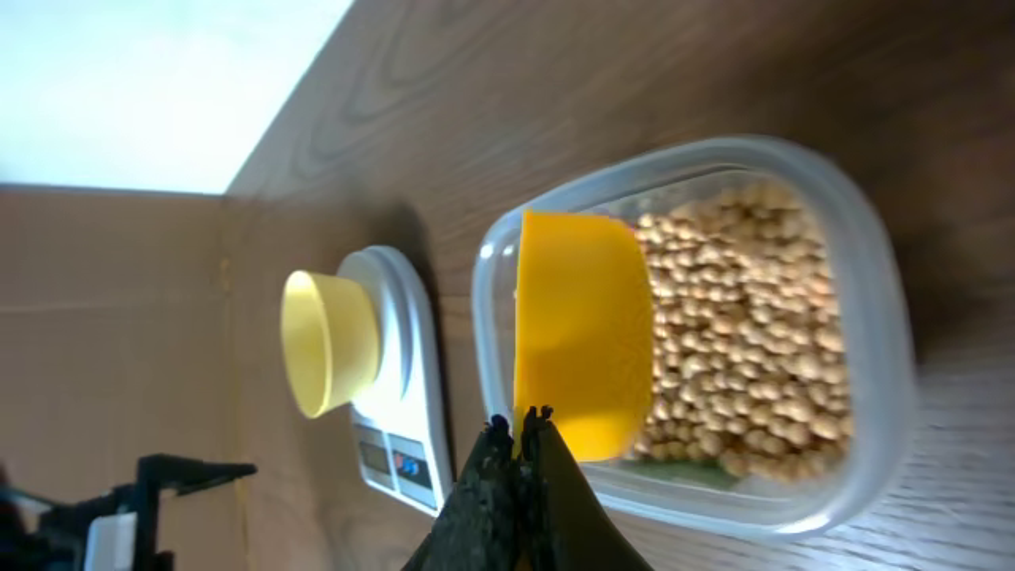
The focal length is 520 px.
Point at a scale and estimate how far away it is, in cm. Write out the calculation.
Pixel: (400, 435)
Edges: (378, 245), (408, 504)
Size in pixels = √((408 - 378)² + (504 - 245)²) = 261 px
Actual size ≈ 22.0 cm
Distance = focal length × actual size / size in pixels = 520 × 22.0 / 261 = 43.8 cm
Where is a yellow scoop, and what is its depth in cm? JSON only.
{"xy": [582, 354], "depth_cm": 11.4}
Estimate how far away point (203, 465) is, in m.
0.440
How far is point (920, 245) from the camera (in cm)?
16.8
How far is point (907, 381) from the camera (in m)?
0.118
